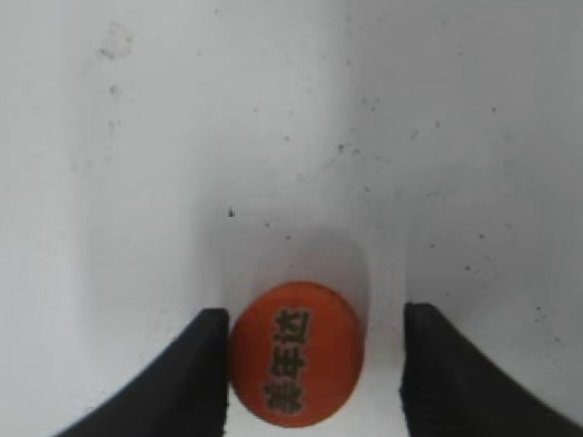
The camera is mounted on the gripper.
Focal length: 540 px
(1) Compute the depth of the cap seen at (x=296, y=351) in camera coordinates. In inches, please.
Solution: 4.3 in.
